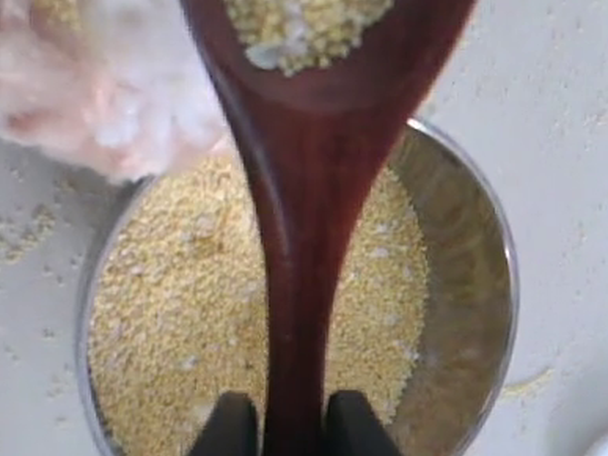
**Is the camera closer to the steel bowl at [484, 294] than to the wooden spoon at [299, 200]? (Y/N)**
N

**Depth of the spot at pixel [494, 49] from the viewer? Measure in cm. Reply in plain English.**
From the viewpoint of this photo, the spot at pixel [494, 49] is 30.3 centimeters away.

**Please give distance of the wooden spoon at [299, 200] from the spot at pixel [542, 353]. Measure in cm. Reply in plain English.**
distance from the wooden spoon at [299, 200] to the spot at pixel [542, 353] is roughly 27.4 centimeters

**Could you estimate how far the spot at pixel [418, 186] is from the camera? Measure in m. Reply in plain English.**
From the lens, the spot at pixel [418, 186] is about 0.258 meters away.

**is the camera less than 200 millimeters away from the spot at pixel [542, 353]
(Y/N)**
N

